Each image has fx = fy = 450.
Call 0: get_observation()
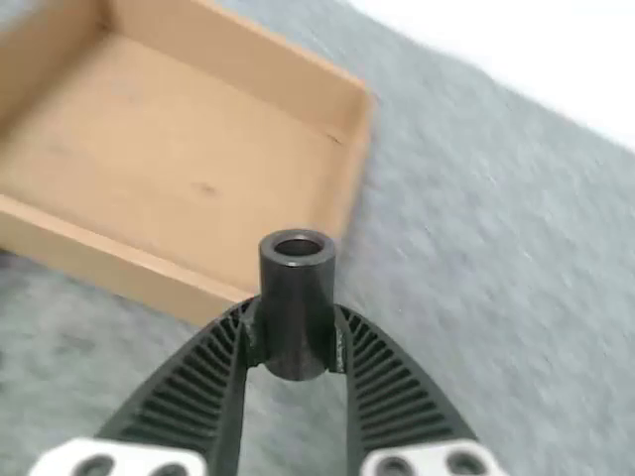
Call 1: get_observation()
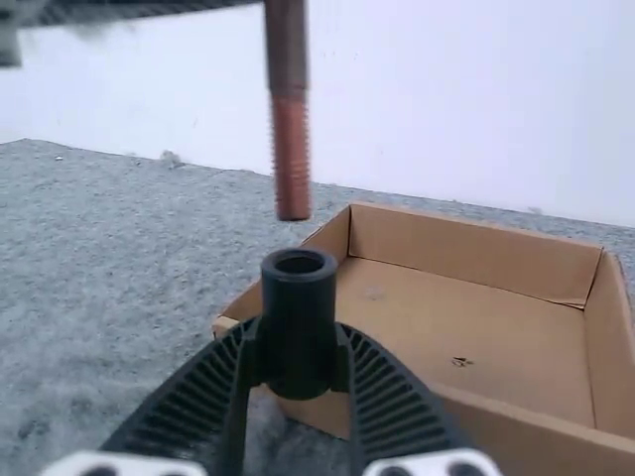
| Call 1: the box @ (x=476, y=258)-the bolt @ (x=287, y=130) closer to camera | The bolt |
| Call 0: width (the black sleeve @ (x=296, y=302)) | 23 millimetres |
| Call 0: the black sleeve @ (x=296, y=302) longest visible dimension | 42 millimetres |
